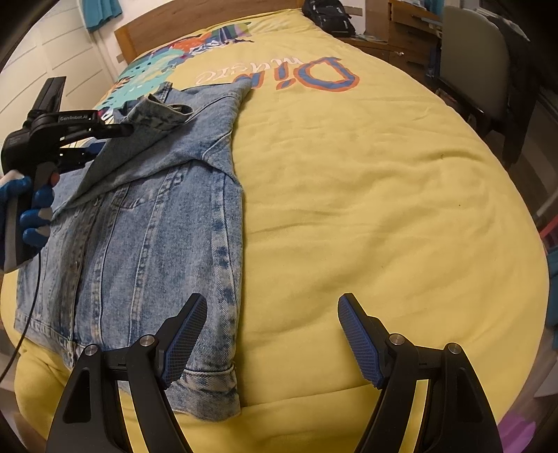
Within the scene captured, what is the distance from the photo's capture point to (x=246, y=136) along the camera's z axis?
0.790ft

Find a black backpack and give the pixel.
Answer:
[327,17]

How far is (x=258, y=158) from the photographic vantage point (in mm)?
219

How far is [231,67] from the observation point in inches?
17.53

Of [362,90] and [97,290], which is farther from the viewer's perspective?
[362,90]

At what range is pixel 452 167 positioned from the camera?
0.615 ft

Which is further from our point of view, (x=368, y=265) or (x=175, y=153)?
(x=175, y=153)

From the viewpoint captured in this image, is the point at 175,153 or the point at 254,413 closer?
the point at 254,413

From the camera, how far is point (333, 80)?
31.3 centimetres

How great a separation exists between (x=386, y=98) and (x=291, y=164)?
238 millimetres

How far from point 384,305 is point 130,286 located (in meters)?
0.216

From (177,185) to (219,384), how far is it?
0.192m

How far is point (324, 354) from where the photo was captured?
0.439 ft

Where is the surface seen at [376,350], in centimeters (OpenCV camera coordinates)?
(3.9, 4.4, 6.7)

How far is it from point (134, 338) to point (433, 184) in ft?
1.068

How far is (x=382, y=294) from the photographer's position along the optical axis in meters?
0.142

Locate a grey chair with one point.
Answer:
(474, 62)

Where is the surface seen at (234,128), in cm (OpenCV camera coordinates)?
(-5.3, -14.1, 25.5)

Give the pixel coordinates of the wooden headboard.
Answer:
(195, 24)

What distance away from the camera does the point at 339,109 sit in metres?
0.253
